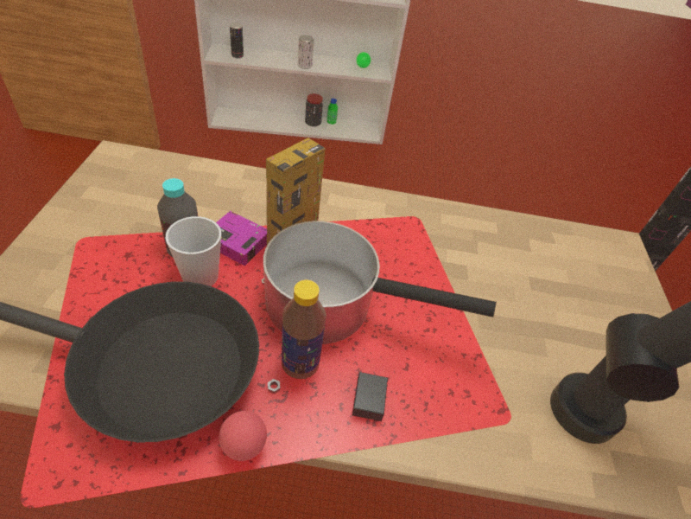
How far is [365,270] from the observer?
76.5 centimetres

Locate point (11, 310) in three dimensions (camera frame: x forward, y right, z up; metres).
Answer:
(0.622, -0.435, -0.067)

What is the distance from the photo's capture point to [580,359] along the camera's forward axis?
29.44 inches

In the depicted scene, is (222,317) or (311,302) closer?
(311,302)

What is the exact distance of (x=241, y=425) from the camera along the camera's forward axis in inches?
21.96

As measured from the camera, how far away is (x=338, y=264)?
0.81 meters

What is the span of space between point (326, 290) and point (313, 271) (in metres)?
0.04

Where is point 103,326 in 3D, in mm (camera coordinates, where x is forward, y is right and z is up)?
(658, -334, -92)

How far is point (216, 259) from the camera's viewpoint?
724 mm

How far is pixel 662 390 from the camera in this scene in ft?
1.79

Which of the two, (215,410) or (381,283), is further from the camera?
(381,283)

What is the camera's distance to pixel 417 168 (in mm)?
2242

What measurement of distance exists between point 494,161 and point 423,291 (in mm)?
1879

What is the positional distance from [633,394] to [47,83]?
7.343 feet

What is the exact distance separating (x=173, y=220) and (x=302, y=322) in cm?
29.2

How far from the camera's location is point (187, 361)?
0.66m
